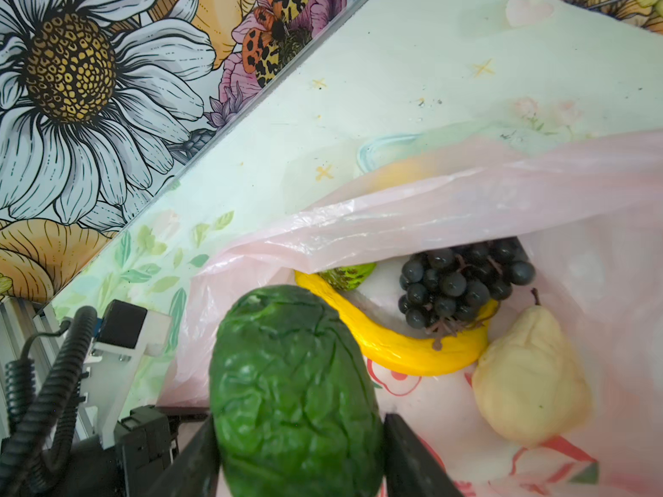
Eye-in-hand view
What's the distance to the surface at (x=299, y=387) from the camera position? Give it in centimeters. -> 7.2 cm
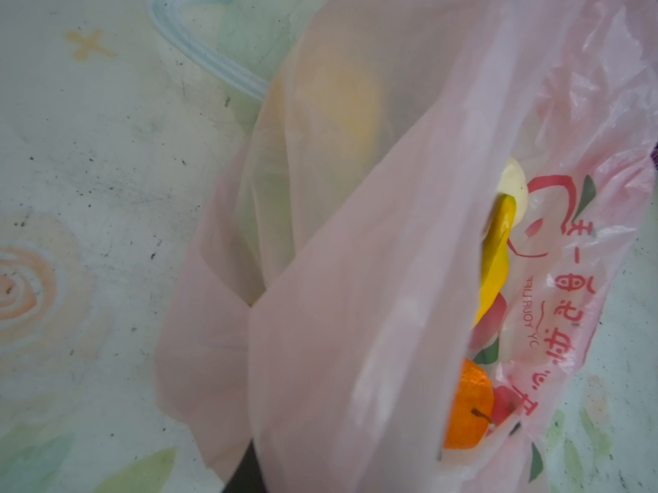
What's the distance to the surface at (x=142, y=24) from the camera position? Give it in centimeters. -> 17.0 cm
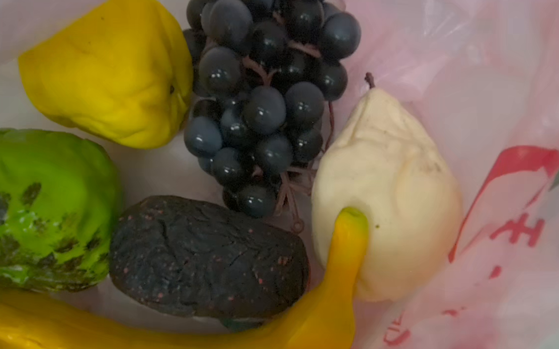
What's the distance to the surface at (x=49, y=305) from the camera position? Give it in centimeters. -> 14.1 cm
